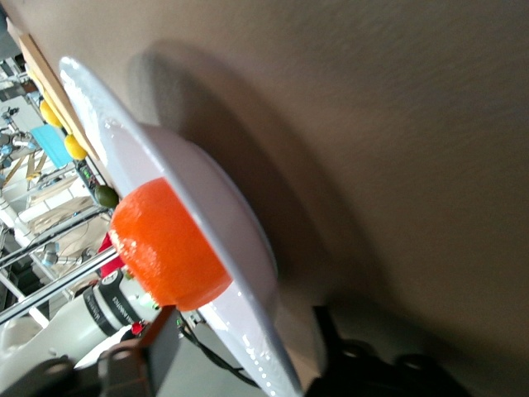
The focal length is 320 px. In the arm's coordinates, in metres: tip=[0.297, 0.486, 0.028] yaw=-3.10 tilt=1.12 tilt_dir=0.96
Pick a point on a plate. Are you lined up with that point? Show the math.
Plate: pixel (235, 227)
Going straight down, the gripper lands at: (285, 284)
Gap right in the image ~ -0.006 m
Gap up in the image ~ 0.072 m
Image right, in the arm's axes = (cos(yaw), sin(yaw)) = (cos(-3.10), sin(-3.10)) = (-0.999, -0.042)
Image up, in the arm's axes = (-sin(yaw), cos(yaw)) = (0.042, -0.999)
Move = gap right * image right + gap up * image up = -0.006 * (-0.999, -0.042) + 0.072 * (0.042, -0.999) = (0.009, -0.072) m
Target = tip + move = (0.297, 0.486) + (0.009, -0.072) = (0.306, 0.414) m
Length of the move = sqrt(0.009**2 + (-0.072)**2) = 0.073 m
Lined up (within 0.02 m)? 0.073 >= 0.02, so no
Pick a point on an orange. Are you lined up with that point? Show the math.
Orange: pixel (157, 237)
Going straight down, the gripper lands at: (285, 284)
Gap right in the image ~ -0.043 m
Gap up in the image ~ 0.038 m
Image right, in the arm's axes = (cos(yaw), sin(yaw)) = (cos(-3.10), sin(-3.10)) = (-0.999, -0.042)
Image up, in the arm's axes = (-sin(yaw), cos(yaw)) = (0.042, -0.999)
Move = gap right * image right + gap up * image up = -0.043 * (-0.999, -0.042) + 0.038 * (0.042, -0.999) = (0.045, -0.036) m
Target = tip + move = (0.297, 0.486) + (0.045, -0.036) = (0.342, 0.450) m
Length of the move = sqrt(0.045**2 + (-0.036)**2) = 0.058 m
Lined up (within 0.02 m)? 0.058 >= 0.02, so no
